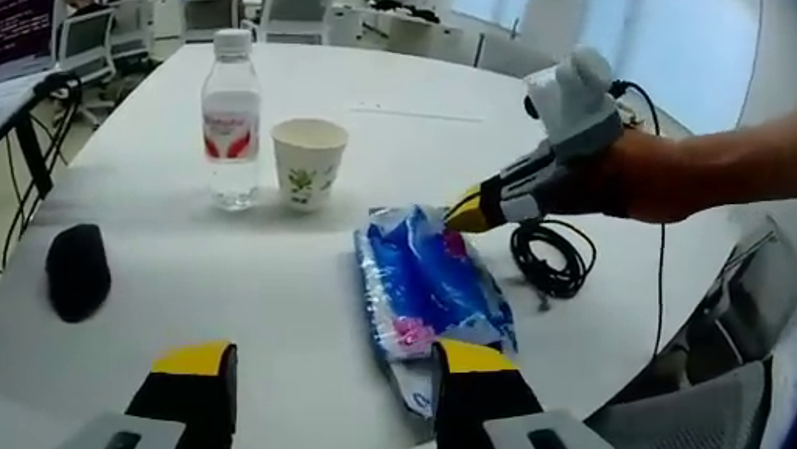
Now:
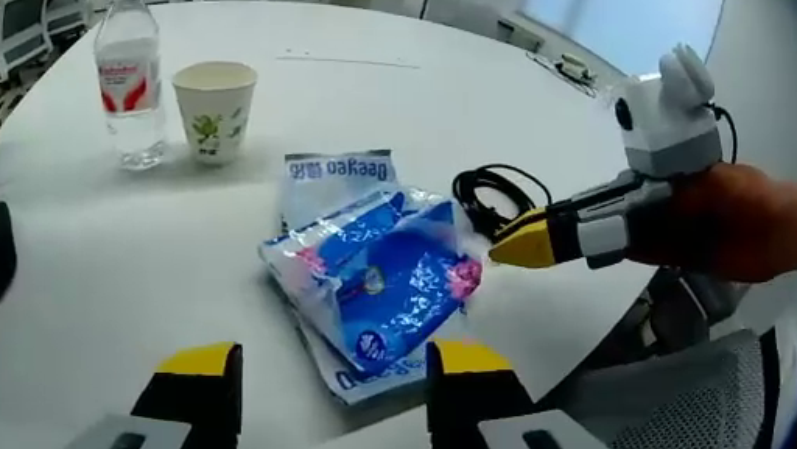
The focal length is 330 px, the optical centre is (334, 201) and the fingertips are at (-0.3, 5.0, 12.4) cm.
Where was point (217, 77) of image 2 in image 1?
[314, 135]
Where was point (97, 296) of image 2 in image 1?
[193, 322]
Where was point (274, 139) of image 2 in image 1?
[355, 191]
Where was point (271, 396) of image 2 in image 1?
[348, 418]
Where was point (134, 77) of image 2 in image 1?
[240, 129]
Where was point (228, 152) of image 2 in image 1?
[317, 201]
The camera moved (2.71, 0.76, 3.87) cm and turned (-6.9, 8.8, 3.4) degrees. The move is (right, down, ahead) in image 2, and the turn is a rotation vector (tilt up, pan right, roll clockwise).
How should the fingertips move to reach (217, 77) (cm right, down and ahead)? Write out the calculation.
In image 1: (314, 135)
Lens distortion: too large to triangulate
Depth: about 27.3 cm
Right of the camera: about -10.8 cm
Down from the camera: about -11.3 cm
Offset = (right, down, depth) - fingertips = (-10.8, -11.3, 27.3) - (-0.3, 5.0, 12.4) = (-10.5, -16.3, 14.9) cm
If I closed now, would that point be between the fingertips? no
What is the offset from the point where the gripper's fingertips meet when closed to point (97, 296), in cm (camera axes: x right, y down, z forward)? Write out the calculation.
In image 1: (193, 322)
Lens distortion: too large to triangulate
Depth: about 17.3 cm
Right of the camera: about -16.0 cm
Down from the camera: about 6.4 cm
Offset = (right, down, depth) - fingertips = (-16.0, 6.4, 17.3) - (-0.3, 5.0, 12.4) = (-15.7, 1.4, 4.9) cm
If I closed now, would that point be between the fingertips? no
